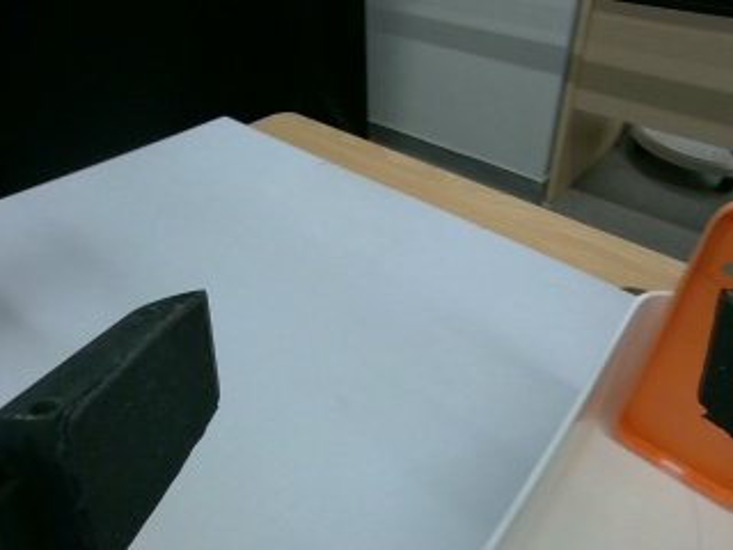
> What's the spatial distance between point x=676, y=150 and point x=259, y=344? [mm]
1694
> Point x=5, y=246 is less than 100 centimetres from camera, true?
Yes
